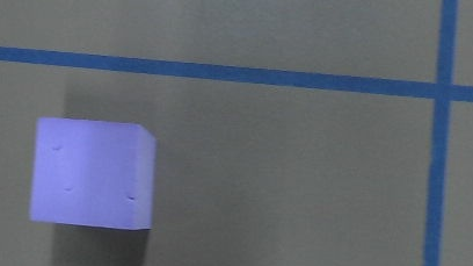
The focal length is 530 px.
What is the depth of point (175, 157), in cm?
36.1
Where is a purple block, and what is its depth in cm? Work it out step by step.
Position in the image: (92, 179)
Edges: (89, 226), (98, 120)
Apparent size = sqrt((98 - 89)^2 + (226 - 120)^2) = 106 px
Actual size: about 6.0 cm
Depth = focal length * actual size / apparent size = 530 * 6.0 / 106 = 30.0 cm
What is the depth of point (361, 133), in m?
0.347
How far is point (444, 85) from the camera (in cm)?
34.2
